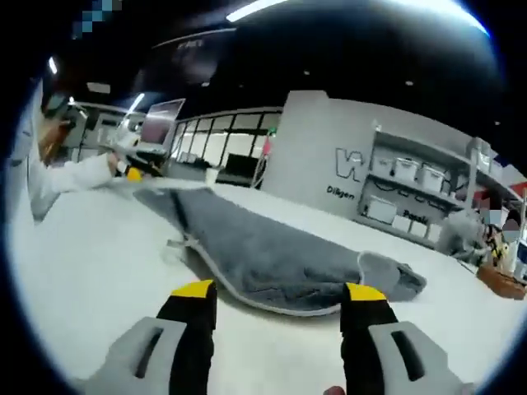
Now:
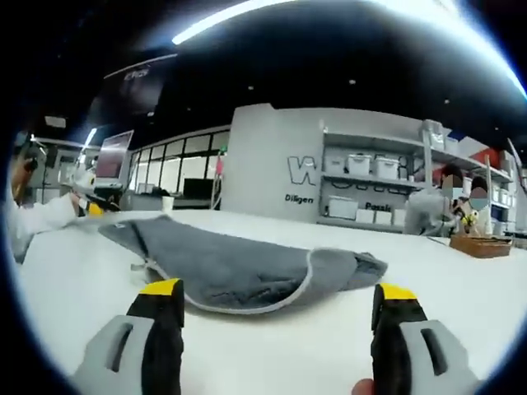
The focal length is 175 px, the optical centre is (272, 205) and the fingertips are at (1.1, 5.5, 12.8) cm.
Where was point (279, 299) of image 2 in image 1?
[330, 303]
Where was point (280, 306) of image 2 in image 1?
[330, 311]
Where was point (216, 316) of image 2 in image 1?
[259, 312]
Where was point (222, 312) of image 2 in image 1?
[266, 309]
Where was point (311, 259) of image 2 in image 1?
[361, 264]
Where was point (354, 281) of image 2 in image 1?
[395, 294]
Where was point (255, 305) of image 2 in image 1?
[304, 307]
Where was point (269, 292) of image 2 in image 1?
[319, 294]
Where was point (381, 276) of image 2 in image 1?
[419, 292]
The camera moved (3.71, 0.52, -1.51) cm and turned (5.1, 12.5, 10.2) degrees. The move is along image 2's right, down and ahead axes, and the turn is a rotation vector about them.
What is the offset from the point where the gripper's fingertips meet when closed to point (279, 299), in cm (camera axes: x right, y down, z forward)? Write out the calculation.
Same point in image 1: (330, 303)
Lens distortion: too large to triangulate
Depth ≈ 17.4 cm
Right of the camera ≈ 0.7 cm
Down from the camera ≈ 10.4 cm
From the fingertips = (right, down, depth) - fingertips = (0.7, 10.4, 17.4) - (1.1, 5.5, 12.8) = (-0.4, 4.9, 4.6) cm
Would closing now pinch that exact spot? no
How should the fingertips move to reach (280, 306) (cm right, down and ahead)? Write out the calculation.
Same point in image 1: (330, 311)
Lens distortion: too large to triangulate
Depth ≈ 14.7 cm
Right of the camera ≈ 0.7 cm
Down from the camera ≈ 9.7 cm
From the fingertips = (right, down, depth) - fingertips = (0.7, 9.7, 14.7) - (1.1, 5.5, 12.8) = (-0.4, 4.2, 1.9) cm
Would closing now pinch that exact spot? no
